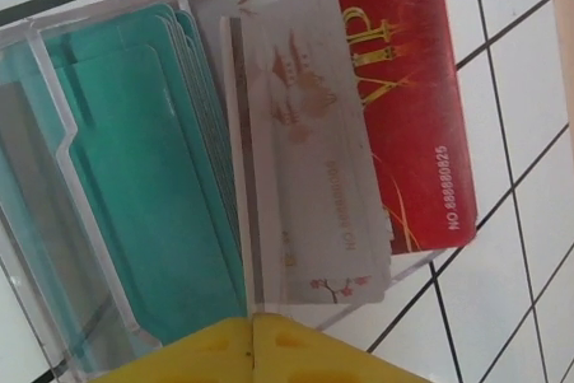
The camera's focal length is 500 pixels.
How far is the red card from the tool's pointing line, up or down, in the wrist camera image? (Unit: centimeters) 2.7cm up
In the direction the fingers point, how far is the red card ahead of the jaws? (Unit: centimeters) approx. 6.6cm
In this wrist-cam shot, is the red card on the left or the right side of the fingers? right
